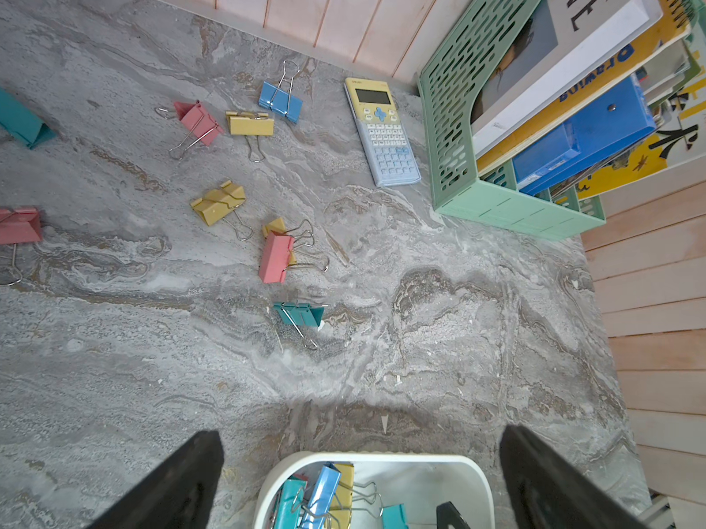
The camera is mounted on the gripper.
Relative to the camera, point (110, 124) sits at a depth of 31.0 cm.
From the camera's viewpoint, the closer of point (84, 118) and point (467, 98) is point (84, 118).
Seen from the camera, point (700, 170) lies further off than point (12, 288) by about 27.9 cm.
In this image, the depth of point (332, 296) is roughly 35.8 cm.
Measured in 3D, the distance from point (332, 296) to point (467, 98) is 32.9 cm.
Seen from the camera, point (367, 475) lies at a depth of 31.9 cm.
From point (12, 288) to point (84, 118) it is 16.2 cm.
